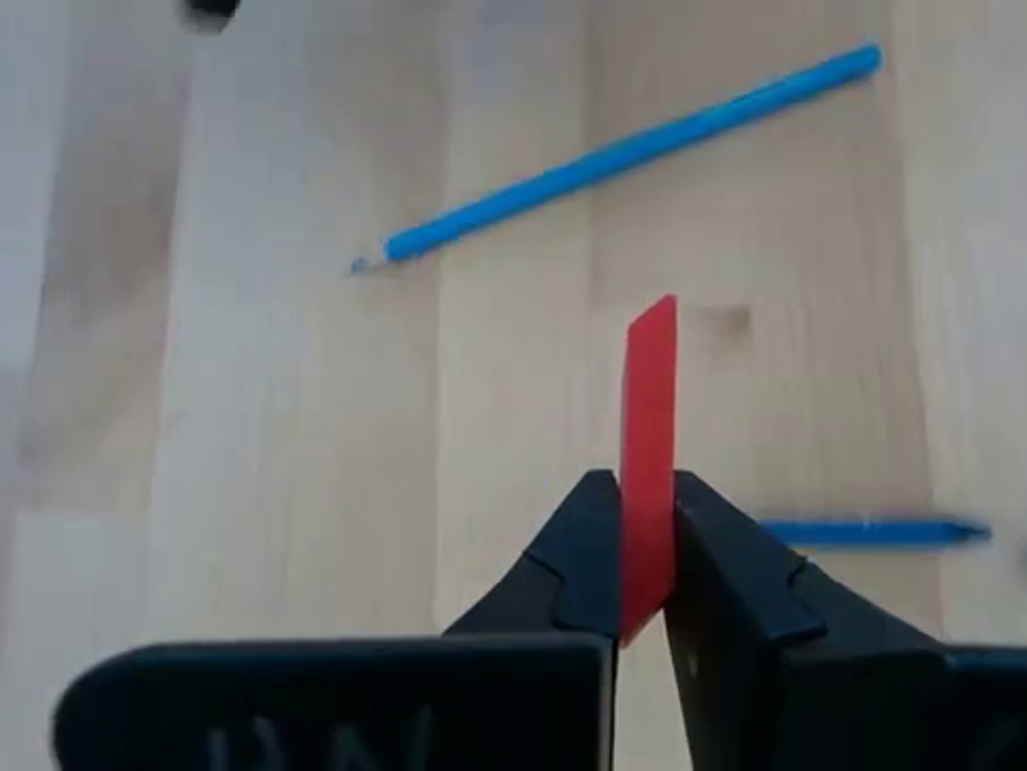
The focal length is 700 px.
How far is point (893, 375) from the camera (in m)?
0.198
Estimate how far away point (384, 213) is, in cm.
22.3
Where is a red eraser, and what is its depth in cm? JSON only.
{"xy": [651, 523], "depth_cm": 9.0}
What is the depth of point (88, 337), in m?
0.228
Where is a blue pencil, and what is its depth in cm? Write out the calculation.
Pixel: (632, 150)
Endpoints: (352, 265), (879, 52)
Span in the image = sqrt((879 - 352)^2 + (265 - 52)^2) = 568 px
Actual span: about 17.7 cm
Distance = focal length * actual span / span in the image = 700 * 17.7 / 568 = 21.8 cm
